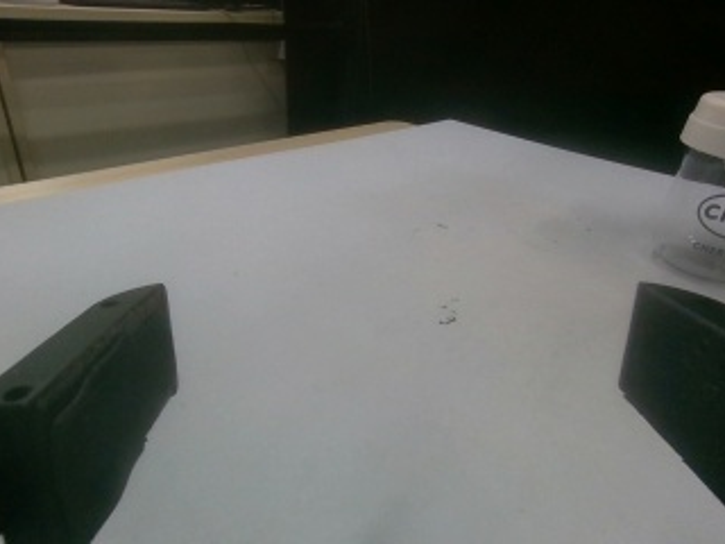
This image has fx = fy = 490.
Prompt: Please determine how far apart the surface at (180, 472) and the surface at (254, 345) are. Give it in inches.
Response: Somewhere around 3.1 inches.

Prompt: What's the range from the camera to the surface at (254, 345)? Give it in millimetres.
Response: I'd estimate 245 millimetres.

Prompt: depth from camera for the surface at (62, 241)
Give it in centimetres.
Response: Approximately 32.3 centimetres.

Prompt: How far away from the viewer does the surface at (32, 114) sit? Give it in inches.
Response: Around 51.6 inches.

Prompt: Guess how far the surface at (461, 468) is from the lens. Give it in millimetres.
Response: 191 millimetres, roughly.

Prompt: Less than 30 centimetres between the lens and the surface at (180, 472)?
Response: yes

